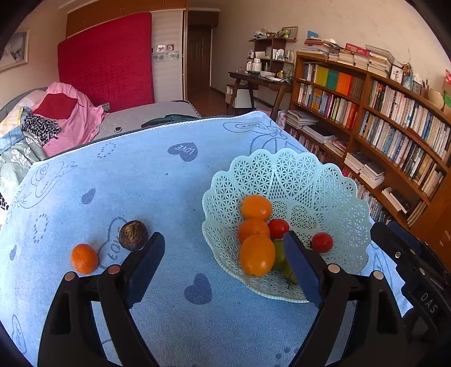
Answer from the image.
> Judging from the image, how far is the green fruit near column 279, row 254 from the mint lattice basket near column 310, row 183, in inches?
I get 5.4 inches.
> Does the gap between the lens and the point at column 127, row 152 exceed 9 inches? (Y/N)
Y
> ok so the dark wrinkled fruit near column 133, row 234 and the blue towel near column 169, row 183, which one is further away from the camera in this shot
I'd go with the blue towel.
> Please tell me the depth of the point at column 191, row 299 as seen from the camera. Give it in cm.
It's about 15.8 centimeters away.
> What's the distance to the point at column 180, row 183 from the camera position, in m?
0.283 meters, roughly.
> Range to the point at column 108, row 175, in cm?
Estimated at 28.9 centimeters.
